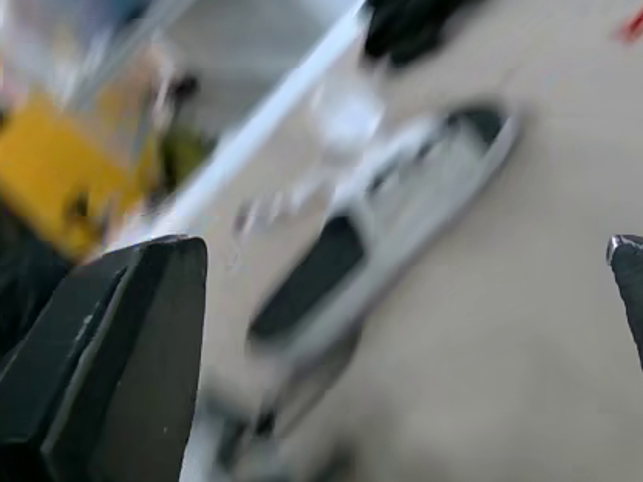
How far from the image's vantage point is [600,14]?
47.0cm

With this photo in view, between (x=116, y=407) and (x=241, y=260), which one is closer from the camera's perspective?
(x=116, y=407)

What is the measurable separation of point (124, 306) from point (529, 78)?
1.541 feet

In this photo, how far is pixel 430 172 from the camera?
419 millimetres

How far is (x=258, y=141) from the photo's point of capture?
820 millimetres

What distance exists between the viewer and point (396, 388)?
36.4 centimetres

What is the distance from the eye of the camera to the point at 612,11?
462 millimetres

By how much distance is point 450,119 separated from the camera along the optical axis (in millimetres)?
419

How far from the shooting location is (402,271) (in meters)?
0.43

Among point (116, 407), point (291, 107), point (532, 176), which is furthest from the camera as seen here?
point (291, 107)

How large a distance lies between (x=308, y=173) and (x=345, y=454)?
13.83 inches

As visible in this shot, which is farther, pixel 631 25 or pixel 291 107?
pixel 291 107

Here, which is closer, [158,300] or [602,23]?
[158,300]

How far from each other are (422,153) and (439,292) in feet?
0.32

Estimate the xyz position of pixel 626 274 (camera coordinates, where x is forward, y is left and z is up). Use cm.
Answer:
(9.8, -5.0, -0.5)

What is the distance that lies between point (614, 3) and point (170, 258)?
502mm

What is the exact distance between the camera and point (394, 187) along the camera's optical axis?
0.42 m

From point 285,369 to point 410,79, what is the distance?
0.35 m

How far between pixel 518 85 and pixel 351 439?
1.002ft

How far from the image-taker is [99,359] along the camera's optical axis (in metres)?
0.07

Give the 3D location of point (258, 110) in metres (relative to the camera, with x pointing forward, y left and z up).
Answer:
(0.895, 0.093, 0.195)

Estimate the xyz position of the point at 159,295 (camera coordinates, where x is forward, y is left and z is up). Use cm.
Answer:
(7.8, 2.0, -0.7)

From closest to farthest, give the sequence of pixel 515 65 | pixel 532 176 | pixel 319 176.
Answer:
pixel 532 176, pixel 515 65, pixel 319 176
